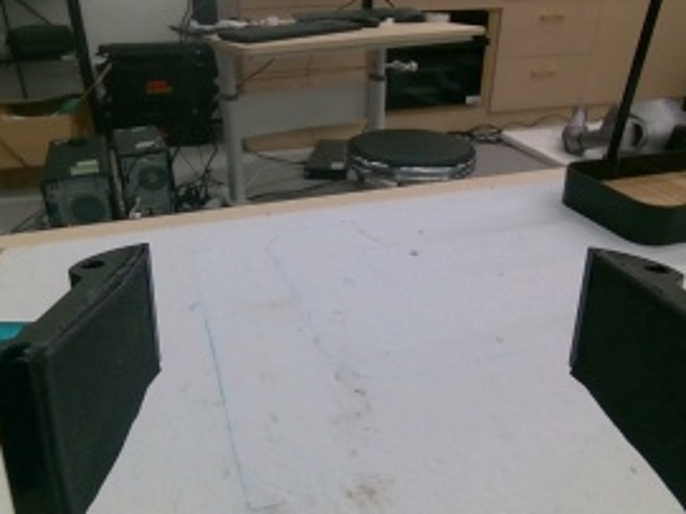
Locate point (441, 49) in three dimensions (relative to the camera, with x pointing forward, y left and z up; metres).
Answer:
(2.790, -0.494, 1.049)

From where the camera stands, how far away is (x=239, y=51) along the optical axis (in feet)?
4.372

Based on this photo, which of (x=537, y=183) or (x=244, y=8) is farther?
(x=244, y=8)

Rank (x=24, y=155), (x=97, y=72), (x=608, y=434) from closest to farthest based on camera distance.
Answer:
1. (x=608, y=434)
2. (x=24, y=155)
3. (x=97, y=72)

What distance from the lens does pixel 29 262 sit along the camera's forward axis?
1.194 feet

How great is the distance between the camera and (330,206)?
46.1cm

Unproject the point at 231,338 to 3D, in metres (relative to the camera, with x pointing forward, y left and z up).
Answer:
(0.291, 0.060, -0.043)

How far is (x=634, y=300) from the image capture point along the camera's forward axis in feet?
0.284

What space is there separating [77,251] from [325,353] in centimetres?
20.9

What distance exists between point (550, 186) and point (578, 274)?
0.157 metres

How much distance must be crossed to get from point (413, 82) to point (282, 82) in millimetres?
760

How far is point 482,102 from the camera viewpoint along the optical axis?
289.7 cm

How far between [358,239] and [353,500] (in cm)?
21.9

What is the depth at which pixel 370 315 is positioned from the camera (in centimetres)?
31.2

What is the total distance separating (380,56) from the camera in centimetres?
198.5

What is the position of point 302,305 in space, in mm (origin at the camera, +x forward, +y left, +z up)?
(322, 24, -28)

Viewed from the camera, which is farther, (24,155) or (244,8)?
(244,8)

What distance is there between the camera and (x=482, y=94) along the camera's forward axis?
9.453 ft

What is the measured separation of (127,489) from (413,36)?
4.952 feet

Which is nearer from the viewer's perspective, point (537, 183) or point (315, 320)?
point (315, 320)

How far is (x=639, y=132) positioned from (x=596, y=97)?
0.738 metres

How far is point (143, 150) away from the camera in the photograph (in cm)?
158.4

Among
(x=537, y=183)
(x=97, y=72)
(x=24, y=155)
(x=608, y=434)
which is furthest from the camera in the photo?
(x=97, y=72)
